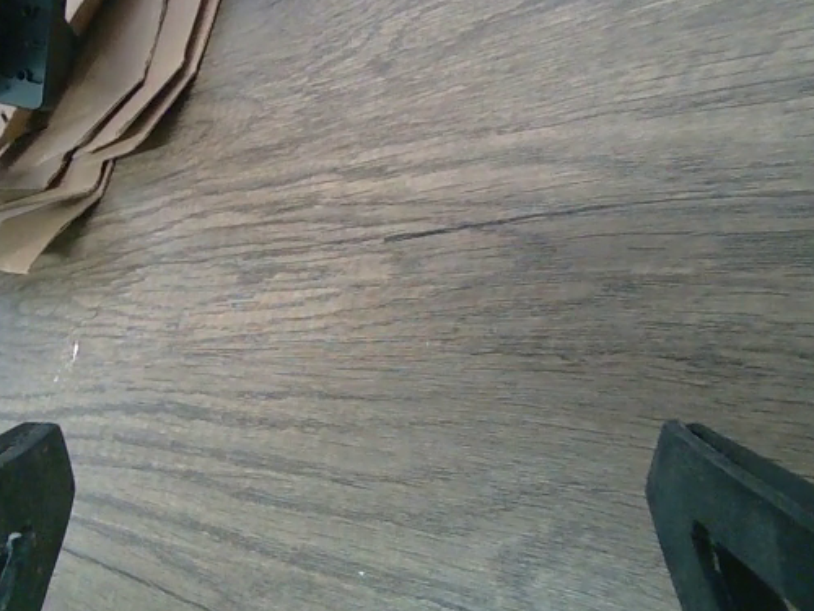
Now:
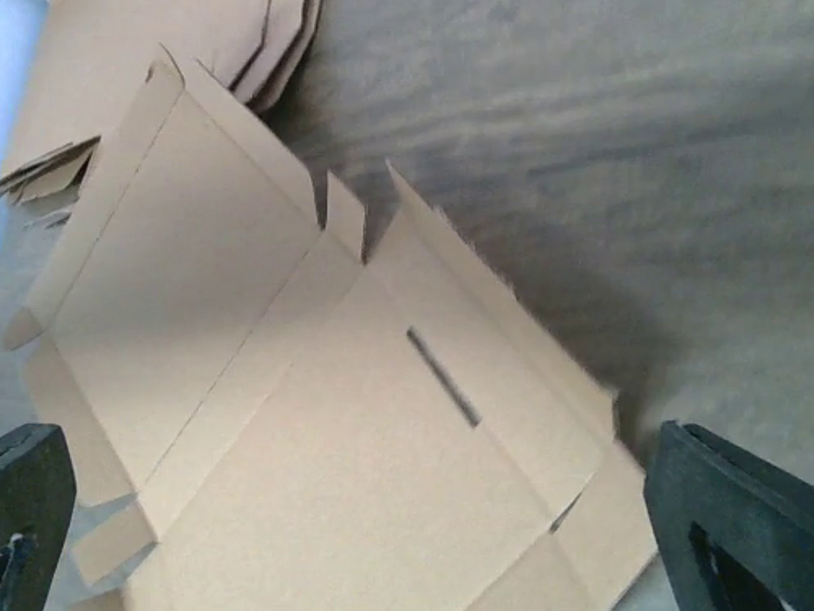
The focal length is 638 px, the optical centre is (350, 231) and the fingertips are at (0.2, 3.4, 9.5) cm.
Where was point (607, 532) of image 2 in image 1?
out of view
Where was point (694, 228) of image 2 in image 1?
[546, 314]
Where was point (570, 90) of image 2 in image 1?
[436, 151]
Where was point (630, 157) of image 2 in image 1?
[488, 229]
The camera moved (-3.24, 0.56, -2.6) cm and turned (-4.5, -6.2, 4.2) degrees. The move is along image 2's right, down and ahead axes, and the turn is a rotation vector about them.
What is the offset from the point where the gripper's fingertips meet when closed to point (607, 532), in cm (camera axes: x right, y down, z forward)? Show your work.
Match in image 1: out of view, so can't triangulate
Depth ~ 18.4 cm
Right of the camera = (x - centre x) * depth / focal length = (607 - 350) * 18.4 / 638 = 7.4 cm
Down from the camera = (y - centre y) * depth / focal length = (532 - 231) * 18.4 / 638 = 8.7 cm
From the fingertips = (right, down, depth) - fingertips = (7.4, 8.7, 18.4) - (0.2, 3.4, 9.5) = (7.2, 5.3, 8.9) cm
Is that point where the fingertips would close? no
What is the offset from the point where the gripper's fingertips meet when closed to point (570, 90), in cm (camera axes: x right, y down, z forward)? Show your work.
Match in image 1: (436, 151)
Lens distortion: small
With the camera's turn undone = (436, 151) rotated by (4.5, 6.2, -4.2) degrees = (501, 88)
Shift in x = 501 - 570 = -69 px
Pixels from centre = 501 - 350 = 151 px
Depth = (focal length * move right - pixels from centre * move ahead) / shift = (638 * (-3.24) - 151 * (-2.6)) / (-69) = (-2067.12 - (-392.6)) / (-69) = -1674.52 / (-69) = 24.3 cm
Right of the camera = (x - centre x) * depth / focal length = (570 - 350) * 24.3 / 638 = 8.4 cm
Down from the camera = (y - centre y) * depth / focal length = (90 - 231) * 24.3 / 638 = -5.4 cm
From the fingertips = (right, down, depth) - fingertips = (8.4, -5.4, 24.3) - (0.2, 3.4, 9.5) = (8.2, -8.8, 14.8) cm
Is that point where the fingertips would close? no
